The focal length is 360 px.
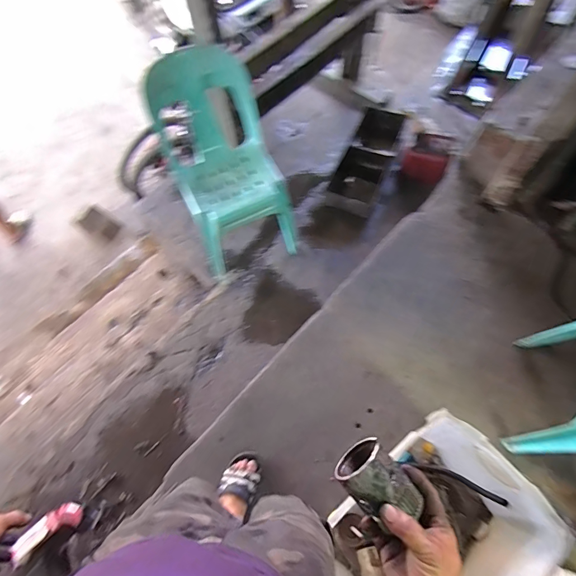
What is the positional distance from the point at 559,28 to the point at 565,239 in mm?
1054

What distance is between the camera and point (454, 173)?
5.960 feet

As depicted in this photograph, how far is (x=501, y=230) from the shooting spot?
5.524 ft

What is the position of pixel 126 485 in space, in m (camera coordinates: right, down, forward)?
(-0.653, 0.795, 1.455)

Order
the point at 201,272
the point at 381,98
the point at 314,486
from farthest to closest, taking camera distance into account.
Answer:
1. the point at 381,98
2. the point at 201,272
3. the point at 314,486

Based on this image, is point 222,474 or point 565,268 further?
point 565,268

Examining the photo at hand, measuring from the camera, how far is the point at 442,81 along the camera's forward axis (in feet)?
7.536

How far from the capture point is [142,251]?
259.2 cm

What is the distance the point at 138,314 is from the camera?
1.980m

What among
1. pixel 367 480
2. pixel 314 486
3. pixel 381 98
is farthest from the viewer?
pixel 381 98

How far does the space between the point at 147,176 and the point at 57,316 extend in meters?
1.141

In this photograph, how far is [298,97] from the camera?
214.0 centimetres

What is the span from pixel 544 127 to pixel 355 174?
0.906m

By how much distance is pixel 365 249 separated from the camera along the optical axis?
1.844 m

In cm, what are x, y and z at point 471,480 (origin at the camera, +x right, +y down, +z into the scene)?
(57.7, 60.7, 113.7)

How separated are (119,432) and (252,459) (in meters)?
0.676

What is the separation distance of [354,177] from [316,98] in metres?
0.597

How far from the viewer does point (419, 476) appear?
17.31 inches

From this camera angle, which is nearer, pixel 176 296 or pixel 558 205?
pixel 558 205

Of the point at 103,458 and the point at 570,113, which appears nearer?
the point at 570,113

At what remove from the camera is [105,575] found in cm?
28.9

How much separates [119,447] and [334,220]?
1506mm

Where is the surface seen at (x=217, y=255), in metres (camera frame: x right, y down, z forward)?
(-0.321, -0.146, 1.636)
